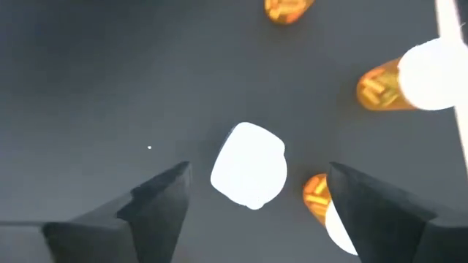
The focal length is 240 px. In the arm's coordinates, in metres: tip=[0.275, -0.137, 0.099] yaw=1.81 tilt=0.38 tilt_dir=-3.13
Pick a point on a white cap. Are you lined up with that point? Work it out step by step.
White cap: at (248, 164)
Spot straight below the gripper: (253, 171)
Error right in the image ≈ -0.003 m
Error up in the image ≈ 0.004 m
Image right, in the arm's axes = (cos(yaw), sin(yaw)) = (cos(1.81), sin(1.81)) = (-0.237, 0.972)
Image up, in the arm's axes = (-sin(yaw), cos(yaw)) = (-0.972, -0.237)
Move = error right × image right + error up × image up = -0.003 × (-0.237, 0.972) + 0.004 × (-0.972, -0.237) = (-0.003, -0.004) m
New position = tip + move = (0.275, -0.137) + (-0.003, -0.004) = (0.272, -0.141) m
Distance to move = √((-0.003)² + (-0.004)²) = 0.005 m
Lined up (within 0.02 m)? 0.005 < 0.02, so yes
